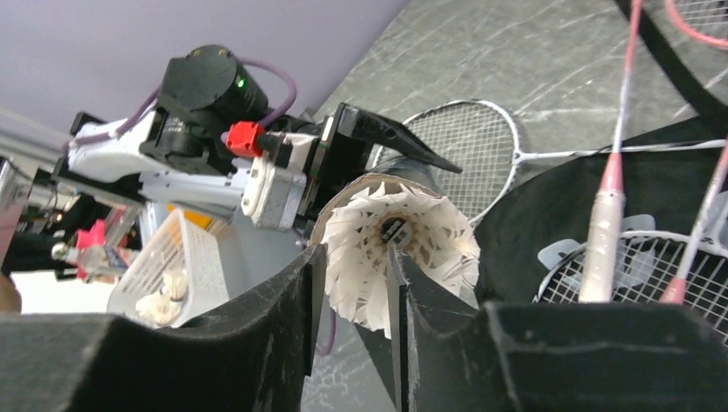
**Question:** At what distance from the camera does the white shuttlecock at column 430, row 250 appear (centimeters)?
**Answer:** approx. 17.0 cm

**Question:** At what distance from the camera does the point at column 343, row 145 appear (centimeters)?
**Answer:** approx. 29.3 cm

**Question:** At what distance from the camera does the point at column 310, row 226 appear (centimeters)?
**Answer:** approx. 29.5 cm

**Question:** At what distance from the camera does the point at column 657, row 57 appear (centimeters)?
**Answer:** approx. 40.8 cm

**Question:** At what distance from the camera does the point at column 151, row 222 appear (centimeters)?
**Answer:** approx. 110.9 cm

